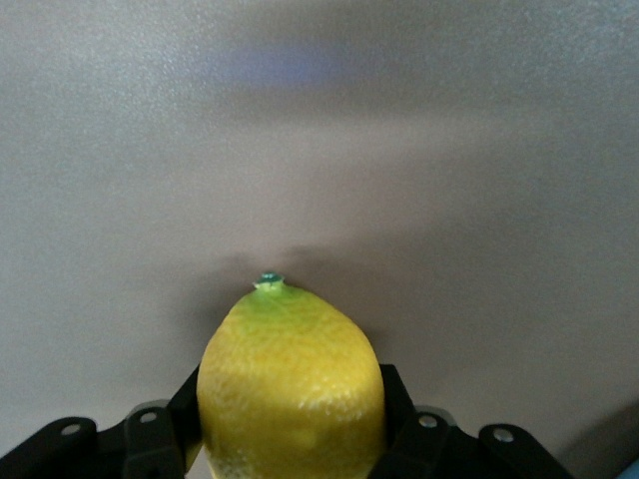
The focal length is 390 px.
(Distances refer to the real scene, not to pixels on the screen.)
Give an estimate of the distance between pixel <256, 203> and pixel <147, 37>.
Approx. 5.8 centimetres.
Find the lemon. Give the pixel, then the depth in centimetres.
<289, 359>, 10.9 centimetres
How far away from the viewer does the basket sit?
No basket visible.
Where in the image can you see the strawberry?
Strawberry not visible.
